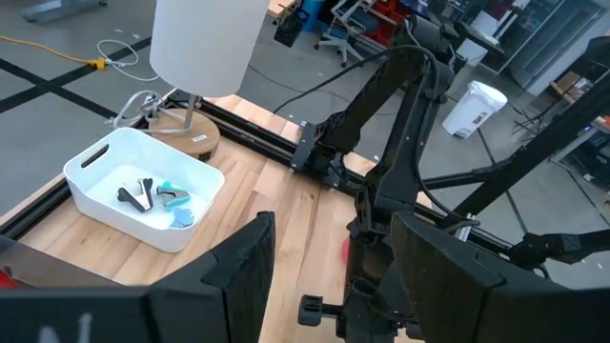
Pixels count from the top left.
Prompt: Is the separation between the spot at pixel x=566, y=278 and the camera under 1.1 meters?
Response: nope

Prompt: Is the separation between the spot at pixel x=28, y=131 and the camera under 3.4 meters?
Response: yep

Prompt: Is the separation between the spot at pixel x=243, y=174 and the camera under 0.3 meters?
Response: nope

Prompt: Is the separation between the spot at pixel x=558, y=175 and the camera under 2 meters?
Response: nope

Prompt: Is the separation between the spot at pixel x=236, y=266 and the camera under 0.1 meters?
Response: yep

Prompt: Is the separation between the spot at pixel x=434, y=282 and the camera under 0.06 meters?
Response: nope

